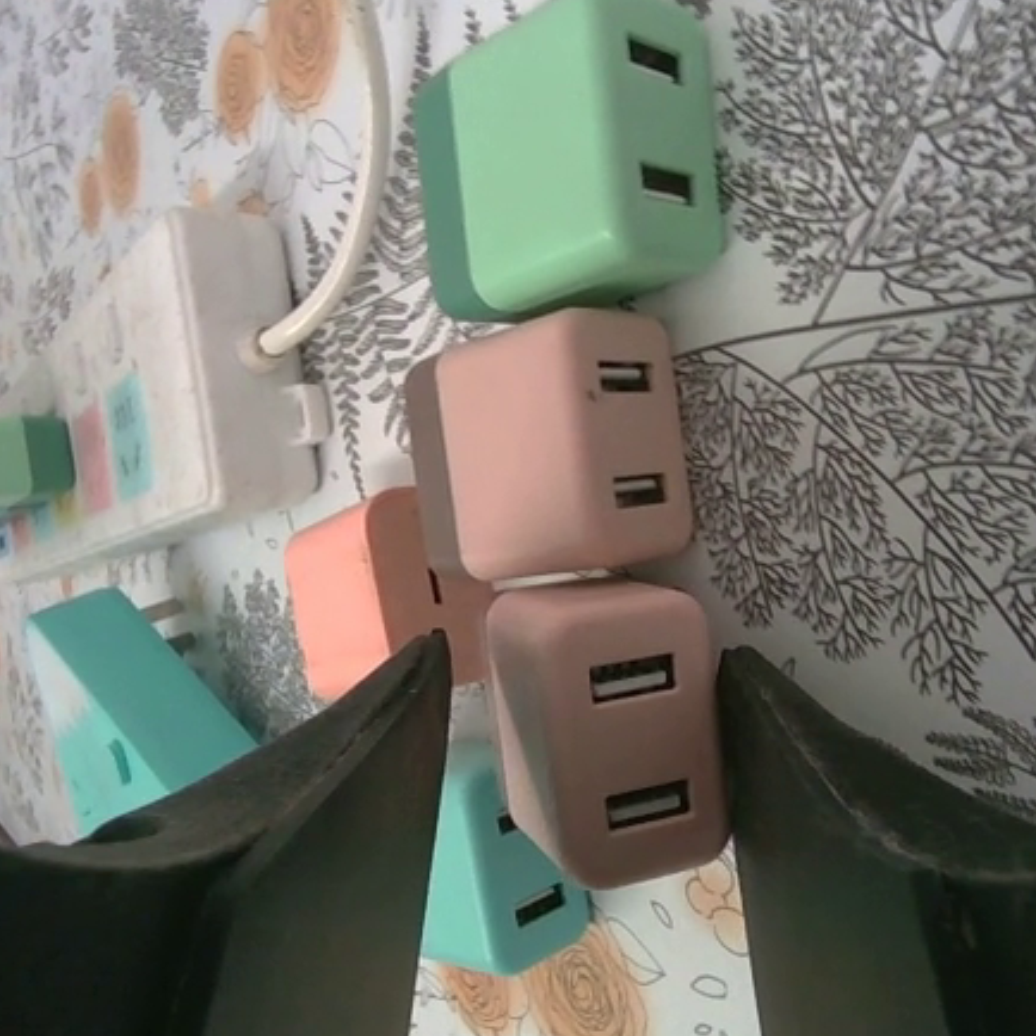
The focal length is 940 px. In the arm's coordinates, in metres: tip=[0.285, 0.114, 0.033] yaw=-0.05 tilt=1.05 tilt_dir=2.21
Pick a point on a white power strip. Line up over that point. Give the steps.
White power strip: at (189, 440)
Spot straight below the gripper: (583, 663)
Offset right in the picture ≈ -0.139 m
Offset up in the picture ≈ 0.033 m
Picture right, in the arm's axes = (cos(yaw), sin(yaw)) = (cos(-0.05), sin(-0.05)) = (0.999, -0.050)
Picture up, in the arm's axes = (-sin(yaw), cos(yaw)) = (0.050, 0.999)
Move = offset right * picture right + offset up * picture up = -0.139 * (0.999, -0.050) + 0.033 * (0.050, 0.999) = (-0.137, 0.040) m
Goal = tip + move = (0.285, 0.114) + (-0.137, 0.040) = (0.148, 0.154) m
Length of the move = sqrt((-0.137)^2 + 0.040^2) = 0.143 m
Already lined up (within 0.02 m)? 0.143 >= 0.02, so no
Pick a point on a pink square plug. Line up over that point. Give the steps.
Pink square plug: at (602, 679)
Spot straight below the gripper: (583, 663)
Offset right in the picture ≈ 0.015 m
Offset up in the picture ≈ 0.003 m
Picture right, in the arm's axes = (cos(yaw), sin(yaw)) = (cos(-0.05), sin(-0.05)) = (0.999, -0.050)
Picture up, in the arm's axes = (-sin(yaw), cos(yaw)) = (0.050, 0.999)
Move = offset right * picture right + offset up * picture up = 0.015 * (0.999, -0.050) + 0.003 * (0.050, 0.999) = (0.015, 0.002) m
Goal = tip + move = (0.285, 0.114) + (0.015, 0.002) = (0.300, 0.116) m
Length of the move = sqrt(0.015^2 + 0.002^2) = 0.015 m
Already lined up (within 0.02 m)? 0.015 < 0.02, so yes
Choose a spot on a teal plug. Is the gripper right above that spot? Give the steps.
Teal plug: at (566, 139)
Spot straight below the gripper: (583, 663)
Offset right in the picture ≈ 0.004 m
Offset up in the picture ≈ 0.078 m
Picture right, in the arm's axes = (cos(yaw), sin(yaw)) = (cos(-0.05), sin(-0.05)) = (0.999, -0.050)
Picture up, in the arm's axes = (-sin(yaw), cos(yaw)) = (0.050, 0.999)
Move = offset right * picture right + offset up * picture up = 0.004 * (0.999, -0.050) + 0.078 * (0.050, 0.999) = (0.008, 0.078) m
Goal = tip + move = (0.285, 0.114) + (0.008, 0.078) = (0.293, 0.192) m
Length of the move = sqrt(0.008^2 + 0.078^2) = 0.078 m
Lined up (within 0.02 m)? 0.078 >= 0.02, so no
